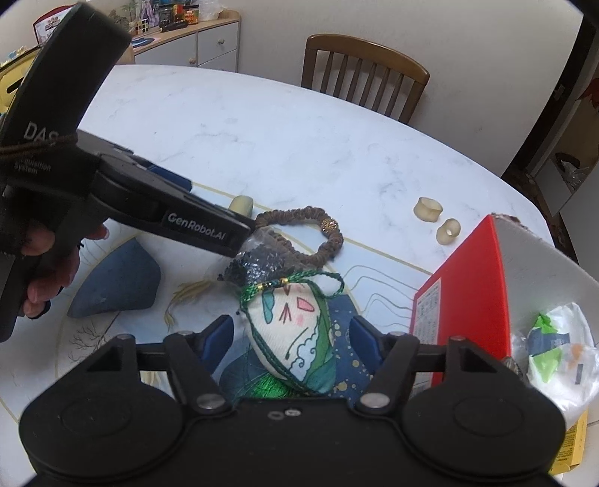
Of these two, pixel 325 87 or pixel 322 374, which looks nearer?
pixel 322 374

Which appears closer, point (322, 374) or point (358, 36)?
point (322, 374)

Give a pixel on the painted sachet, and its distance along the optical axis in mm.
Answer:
(295, 329), 143 mm

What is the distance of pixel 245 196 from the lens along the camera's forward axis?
0.221m

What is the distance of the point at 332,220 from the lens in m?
0.228

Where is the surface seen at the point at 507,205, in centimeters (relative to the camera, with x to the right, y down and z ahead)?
(29.9, -8.2, 31.9)

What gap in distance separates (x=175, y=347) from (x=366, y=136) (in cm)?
33.6

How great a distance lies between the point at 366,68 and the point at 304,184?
749 mm

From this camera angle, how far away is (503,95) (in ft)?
2.029

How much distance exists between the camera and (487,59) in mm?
548

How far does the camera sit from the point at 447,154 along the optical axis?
0.352 metres

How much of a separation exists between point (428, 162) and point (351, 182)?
0.455ft

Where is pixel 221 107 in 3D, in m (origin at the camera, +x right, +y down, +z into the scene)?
(-0.105, -0.202, 0.312)

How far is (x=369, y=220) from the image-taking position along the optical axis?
0.250 m

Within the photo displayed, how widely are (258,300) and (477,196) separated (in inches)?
12.66

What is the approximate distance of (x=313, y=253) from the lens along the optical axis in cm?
21.7

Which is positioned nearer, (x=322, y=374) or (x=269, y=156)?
(x=322, y=374)

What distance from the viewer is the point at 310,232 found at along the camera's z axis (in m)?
0.228
